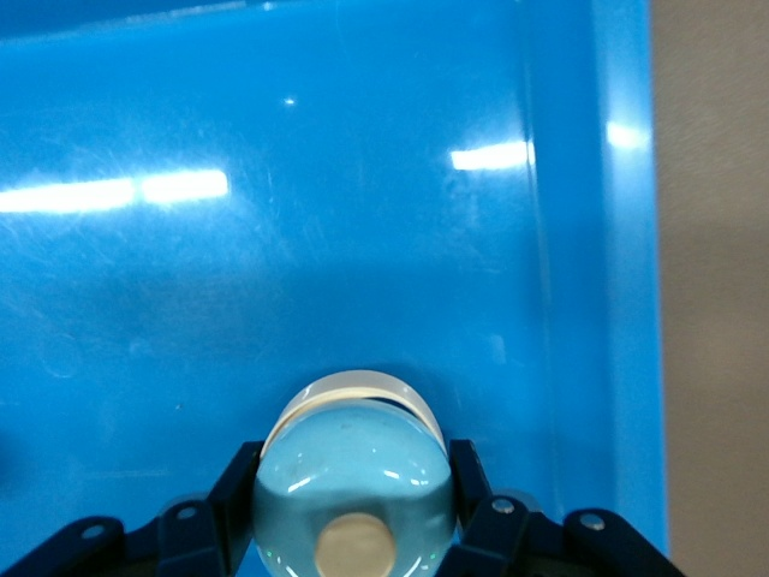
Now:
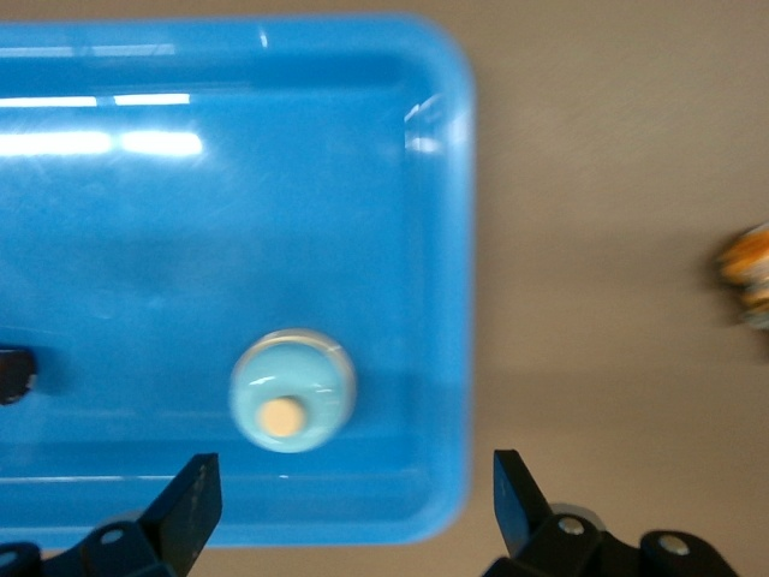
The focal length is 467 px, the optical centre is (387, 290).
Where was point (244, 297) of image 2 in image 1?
[274, 334]
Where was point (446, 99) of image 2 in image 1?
out of view
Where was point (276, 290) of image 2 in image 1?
[325, 320]
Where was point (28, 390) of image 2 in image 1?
out of view
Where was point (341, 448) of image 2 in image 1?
hidden
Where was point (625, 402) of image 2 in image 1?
out of view
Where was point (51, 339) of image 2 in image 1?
out of view
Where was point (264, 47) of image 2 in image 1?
out of view
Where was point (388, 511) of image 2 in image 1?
out of view
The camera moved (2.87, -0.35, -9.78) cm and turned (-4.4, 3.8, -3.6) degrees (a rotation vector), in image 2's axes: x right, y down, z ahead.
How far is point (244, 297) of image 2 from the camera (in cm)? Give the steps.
Same point in image 1: (274, 334)
Lens distortion: small
Without the rotation = (274, 334) rotated by (4.4, -3.8, 3.6) degrees = (240, 290)
Shift in y = 290 − 297 = -7 px, too small to triangulate
Depth by eye ≈ 25.5 cm
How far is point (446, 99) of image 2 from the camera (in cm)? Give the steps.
Same point in image 1: out of view, so can't triangulate
Depth by eye ≈ 20.5 cm
